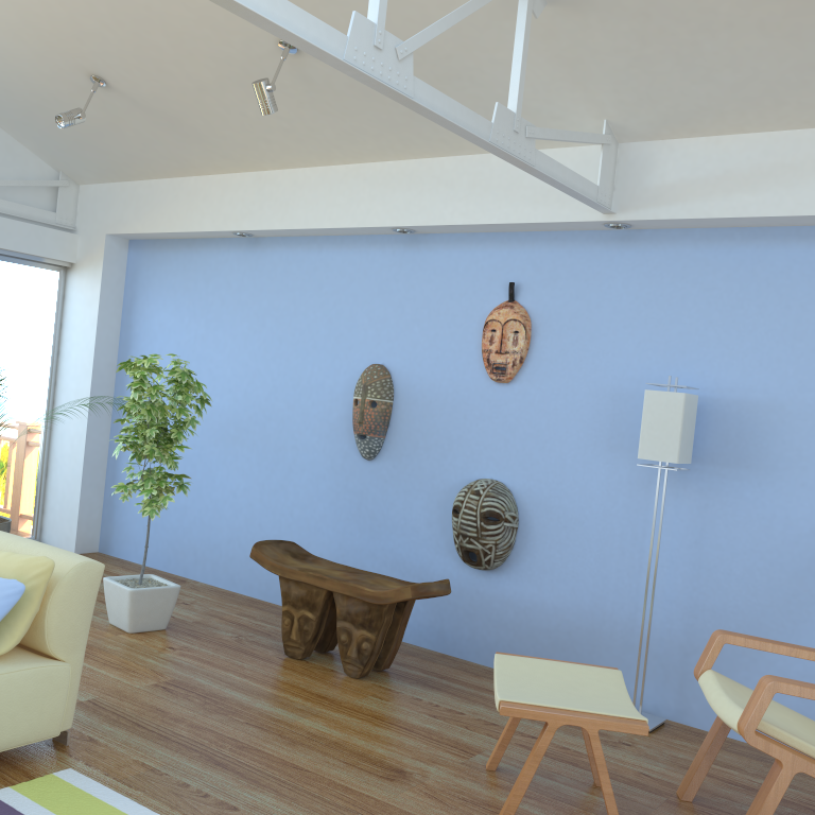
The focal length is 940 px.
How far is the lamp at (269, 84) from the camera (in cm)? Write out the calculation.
Opposite edges: (287, 42), (262, 115)
Physical size ≈ 35.3 cm
Size in the image = √((287 - 262)² + (115 - 42)²) = 77 px
Depth = focal length · physical size / size in the image = 940 · 35.3 / 77 = 430.9 cm
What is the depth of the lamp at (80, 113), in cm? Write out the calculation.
Opposite edges: (103, 79), (59, 129)
Physical size ≈ 36.3 cm
Size in the image = √((103 - 59)² + (129 - 79)²) = 67 px
Depth = focal length · physical size / size in the image = 940 · 36.3 / 67 = 509.3 cm
